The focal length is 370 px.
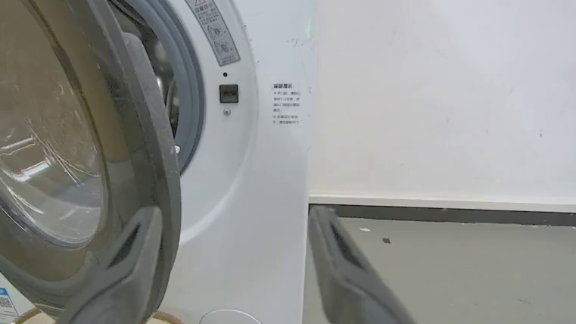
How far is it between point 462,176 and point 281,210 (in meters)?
0.69

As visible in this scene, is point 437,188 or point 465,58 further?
point 437,188

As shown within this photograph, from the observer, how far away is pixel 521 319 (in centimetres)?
76.7

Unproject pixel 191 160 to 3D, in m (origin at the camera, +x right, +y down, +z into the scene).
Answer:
(-0.128, -0.002, 0.485)

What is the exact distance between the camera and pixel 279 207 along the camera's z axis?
48.3cm

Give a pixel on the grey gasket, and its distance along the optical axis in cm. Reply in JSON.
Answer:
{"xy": [193, 78], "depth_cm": 43.8}

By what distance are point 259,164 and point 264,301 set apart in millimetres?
231

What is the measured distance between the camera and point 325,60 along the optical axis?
2.983ft

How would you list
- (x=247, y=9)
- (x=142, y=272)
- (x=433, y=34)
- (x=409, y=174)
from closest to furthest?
(x=142, y=272) → (x=247, y=9) → (x=433, y=34) → (x=409, y=174)

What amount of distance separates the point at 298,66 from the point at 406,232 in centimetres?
74.7

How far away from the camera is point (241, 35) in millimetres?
415

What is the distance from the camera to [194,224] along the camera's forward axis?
517 millimetres

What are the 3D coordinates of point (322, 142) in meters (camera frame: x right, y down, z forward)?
(0.084, -0.048, 0.986)

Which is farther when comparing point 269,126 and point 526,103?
point 526,103

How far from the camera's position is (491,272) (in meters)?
0.89

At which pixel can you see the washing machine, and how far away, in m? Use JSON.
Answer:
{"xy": [259, 230], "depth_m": 0.501}

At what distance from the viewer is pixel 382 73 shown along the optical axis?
3.022 ft

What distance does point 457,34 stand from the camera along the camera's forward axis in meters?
0.89

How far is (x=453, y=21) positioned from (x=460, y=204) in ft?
1.49
